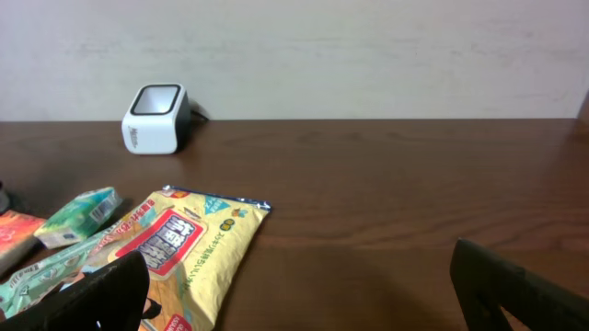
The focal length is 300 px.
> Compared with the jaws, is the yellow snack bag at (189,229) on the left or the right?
left
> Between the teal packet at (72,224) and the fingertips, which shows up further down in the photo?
the fingertips
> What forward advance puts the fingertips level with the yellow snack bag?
0.166 metres
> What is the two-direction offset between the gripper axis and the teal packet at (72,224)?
0.226 metres left and 0.111 metres down
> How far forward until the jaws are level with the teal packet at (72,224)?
0.176 metres
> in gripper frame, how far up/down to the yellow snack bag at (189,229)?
0.108 metres down
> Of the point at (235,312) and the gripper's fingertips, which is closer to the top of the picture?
the gripper's fingertips
